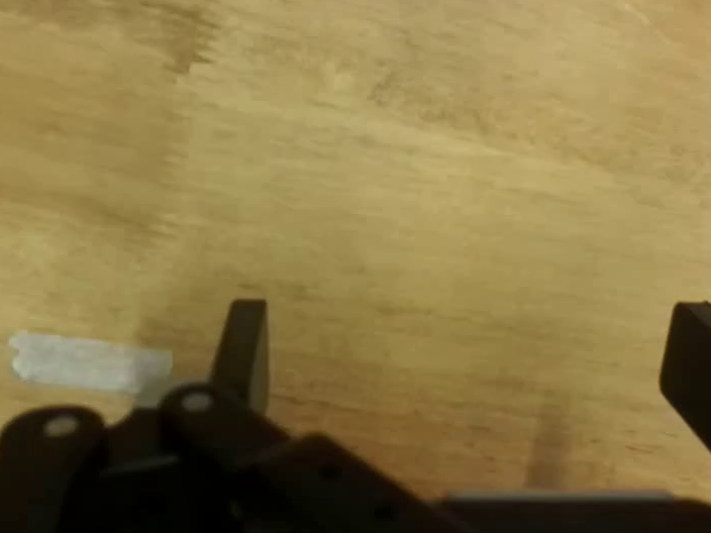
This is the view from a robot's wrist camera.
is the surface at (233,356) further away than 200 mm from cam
No

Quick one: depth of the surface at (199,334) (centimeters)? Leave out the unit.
19.9

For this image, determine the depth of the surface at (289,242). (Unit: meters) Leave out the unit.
0.203

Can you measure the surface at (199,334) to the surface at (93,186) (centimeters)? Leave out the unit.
4.8

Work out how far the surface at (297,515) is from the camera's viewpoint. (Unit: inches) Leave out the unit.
3.3

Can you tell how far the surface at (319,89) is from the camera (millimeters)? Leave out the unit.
205

